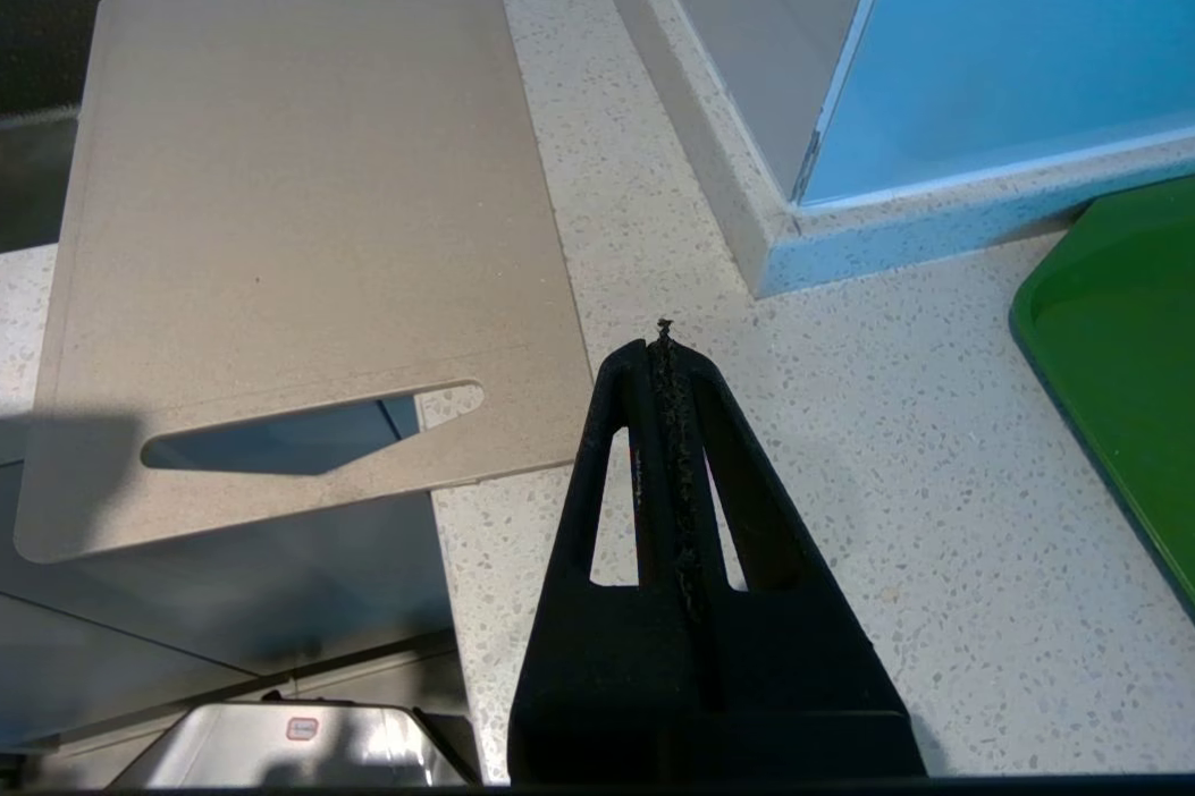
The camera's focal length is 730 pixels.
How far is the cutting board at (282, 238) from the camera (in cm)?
36.6
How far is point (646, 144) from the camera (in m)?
0.41
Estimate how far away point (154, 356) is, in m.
0.34
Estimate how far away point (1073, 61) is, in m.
0.29
